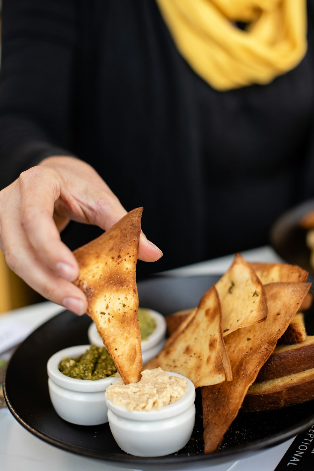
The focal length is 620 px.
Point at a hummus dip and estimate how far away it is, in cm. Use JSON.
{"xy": [147, 391], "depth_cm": 44.4}
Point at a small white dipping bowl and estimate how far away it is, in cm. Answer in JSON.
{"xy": [154, 425], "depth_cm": 42.6}
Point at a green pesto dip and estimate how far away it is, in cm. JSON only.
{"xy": [89, 364], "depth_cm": 50.0}
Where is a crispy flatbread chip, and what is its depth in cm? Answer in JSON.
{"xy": [115, 291], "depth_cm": 46.6}
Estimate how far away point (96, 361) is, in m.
0.511
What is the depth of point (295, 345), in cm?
47.9
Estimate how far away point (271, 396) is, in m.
0.465
